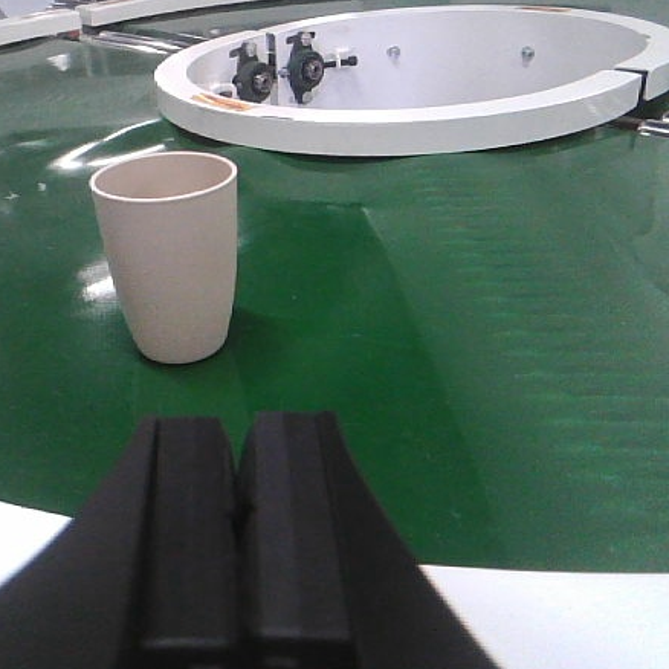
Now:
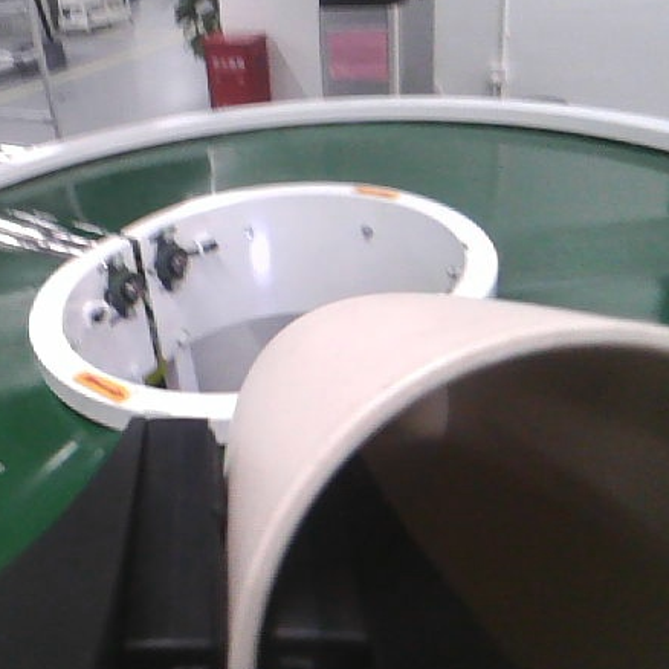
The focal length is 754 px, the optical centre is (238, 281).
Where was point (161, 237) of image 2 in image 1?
[297, 37]
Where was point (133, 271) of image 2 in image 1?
[265, 62]
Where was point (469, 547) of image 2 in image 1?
out of view
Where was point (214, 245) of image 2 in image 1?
[353, 59]
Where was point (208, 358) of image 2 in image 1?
hidden
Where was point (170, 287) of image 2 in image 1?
[300, 98]
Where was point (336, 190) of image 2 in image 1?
[498, 8]
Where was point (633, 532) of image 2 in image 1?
out of view
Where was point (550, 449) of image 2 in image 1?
out of view
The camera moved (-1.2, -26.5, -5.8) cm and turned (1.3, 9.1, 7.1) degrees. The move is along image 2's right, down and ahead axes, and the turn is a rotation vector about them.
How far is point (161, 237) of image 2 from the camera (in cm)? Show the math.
Same point in image 1: (297, 37)
Lens distortion: small
Corrected for the turn = (297, 37) rotated by (-1.3, -9.1, -7.1) degrees = (148, 57)
Shift in y = 57 - 237 = -180 px
Pixels from centre = 57 - 281 = -224 px
Depth = (focal length * move down - pixels from centre * move ahead) / shift = (754 * (-26.5) - (-224) * (-5.8)) / (-180) = (-19981 - 1299.2) / (-180) = -21280.2 / (-180) = 118.2 cm
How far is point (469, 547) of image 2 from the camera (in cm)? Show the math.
Same point in image 1: out of view, so can't triangulate
Depth by eye ≈ 16.6 cm
